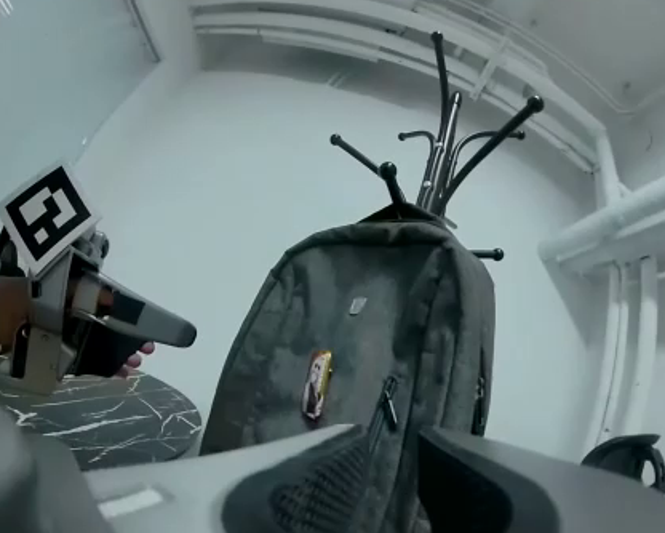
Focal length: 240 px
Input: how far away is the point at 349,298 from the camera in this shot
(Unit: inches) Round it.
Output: 11
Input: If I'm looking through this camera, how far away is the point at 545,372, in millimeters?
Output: 884
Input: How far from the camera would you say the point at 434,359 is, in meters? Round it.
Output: 0.16
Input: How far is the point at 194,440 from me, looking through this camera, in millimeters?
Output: 667
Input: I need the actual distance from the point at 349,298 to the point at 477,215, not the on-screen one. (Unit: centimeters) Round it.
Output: 120
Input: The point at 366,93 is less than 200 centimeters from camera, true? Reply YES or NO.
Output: YES
